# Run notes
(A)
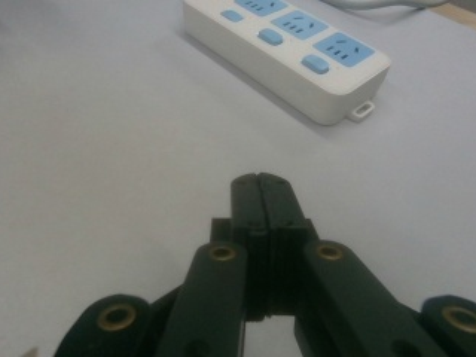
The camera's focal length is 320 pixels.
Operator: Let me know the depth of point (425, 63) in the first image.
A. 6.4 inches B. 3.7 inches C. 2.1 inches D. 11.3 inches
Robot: D
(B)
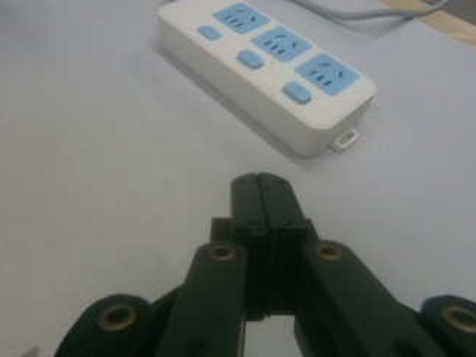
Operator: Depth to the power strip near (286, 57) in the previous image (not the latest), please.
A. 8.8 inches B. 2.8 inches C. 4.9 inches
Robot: A
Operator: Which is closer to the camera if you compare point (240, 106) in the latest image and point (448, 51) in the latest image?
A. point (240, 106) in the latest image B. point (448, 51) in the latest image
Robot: A
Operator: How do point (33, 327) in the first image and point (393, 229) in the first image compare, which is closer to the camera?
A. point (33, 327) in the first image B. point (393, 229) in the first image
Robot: A
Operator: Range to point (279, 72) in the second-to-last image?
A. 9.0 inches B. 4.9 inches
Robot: A
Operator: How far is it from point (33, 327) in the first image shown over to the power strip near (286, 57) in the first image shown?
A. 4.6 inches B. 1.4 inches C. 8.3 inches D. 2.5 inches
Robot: C
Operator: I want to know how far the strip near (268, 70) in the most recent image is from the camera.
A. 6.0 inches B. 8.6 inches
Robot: B
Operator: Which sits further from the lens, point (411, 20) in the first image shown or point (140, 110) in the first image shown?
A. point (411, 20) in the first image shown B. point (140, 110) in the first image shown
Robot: A
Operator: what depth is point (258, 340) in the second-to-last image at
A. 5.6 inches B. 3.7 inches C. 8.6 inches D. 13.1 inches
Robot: A
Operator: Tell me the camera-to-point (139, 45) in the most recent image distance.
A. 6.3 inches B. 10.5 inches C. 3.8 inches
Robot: B
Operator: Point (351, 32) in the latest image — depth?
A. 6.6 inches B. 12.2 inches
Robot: B
